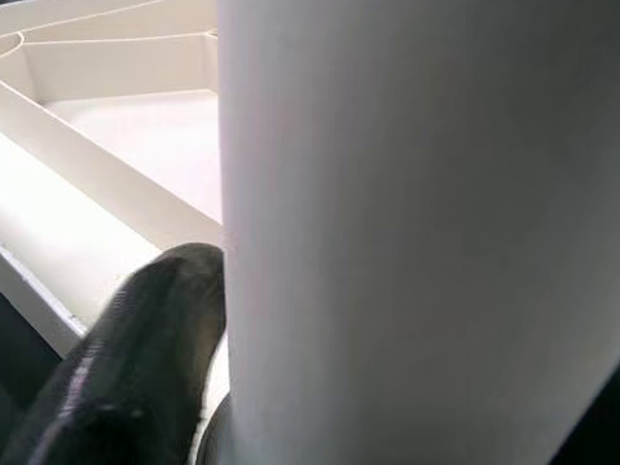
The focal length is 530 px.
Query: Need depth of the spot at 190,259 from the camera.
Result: ~77 mm
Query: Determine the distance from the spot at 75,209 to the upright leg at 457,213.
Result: ~168 mm
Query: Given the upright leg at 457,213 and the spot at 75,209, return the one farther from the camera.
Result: The spot at 75,209
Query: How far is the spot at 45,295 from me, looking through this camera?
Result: ~131 mm
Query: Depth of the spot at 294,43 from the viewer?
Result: ~47 mm
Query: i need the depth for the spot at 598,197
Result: ~48 mm
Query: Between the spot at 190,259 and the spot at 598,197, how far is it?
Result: ~53 mm
